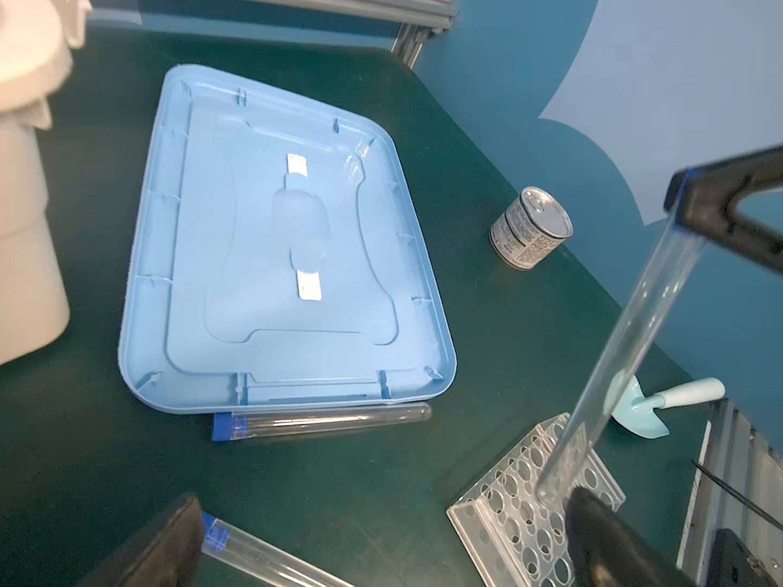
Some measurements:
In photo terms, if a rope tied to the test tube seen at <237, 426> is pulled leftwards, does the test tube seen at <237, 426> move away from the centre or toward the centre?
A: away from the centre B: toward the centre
A: away from the centre
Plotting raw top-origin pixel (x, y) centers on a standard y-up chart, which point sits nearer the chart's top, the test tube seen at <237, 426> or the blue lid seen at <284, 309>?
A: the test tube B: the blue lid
A: the test tube
